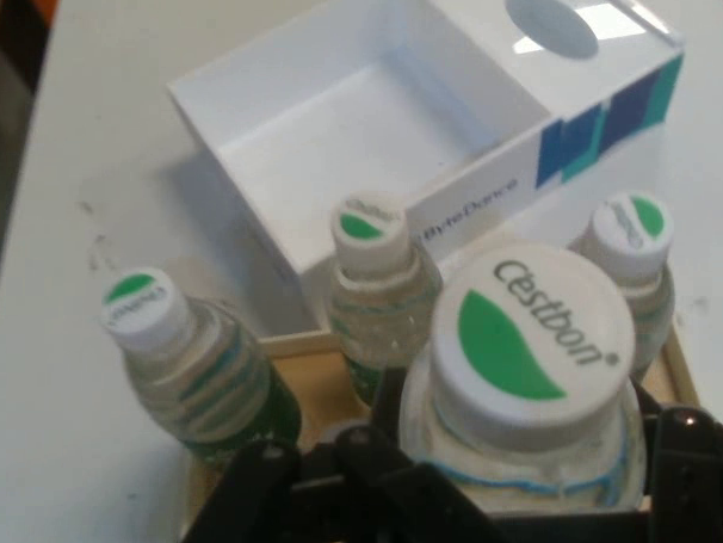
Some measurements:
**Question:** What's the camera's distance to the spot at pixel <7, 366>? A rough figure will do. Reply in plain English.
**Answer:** About 51 centimetres.

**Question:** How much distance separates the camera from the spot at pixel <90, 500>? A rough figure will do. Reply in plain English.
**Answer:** 45 centimetres from the camera.

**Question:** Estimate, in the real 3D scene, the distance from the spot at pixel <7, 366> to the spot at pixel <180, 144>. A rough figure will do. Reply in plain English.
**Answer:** That's roughly 21 centimetres.

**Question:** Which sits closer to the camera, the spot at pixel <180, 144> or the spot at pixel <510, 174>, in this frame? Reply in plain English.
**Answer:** The spot at pixel <510, 174>, it seems.

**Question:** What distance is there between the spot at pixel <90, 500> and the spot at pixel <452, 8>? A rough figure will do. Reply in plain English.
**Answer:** It comes to 43 centimetres.

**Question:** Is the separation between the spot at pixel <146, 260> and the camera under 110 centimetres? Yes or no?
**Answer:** yes

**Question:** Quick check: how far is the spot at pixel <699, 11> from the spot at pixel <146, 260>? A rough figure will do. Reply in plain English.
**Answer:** Around 49 centimetres, point to point.

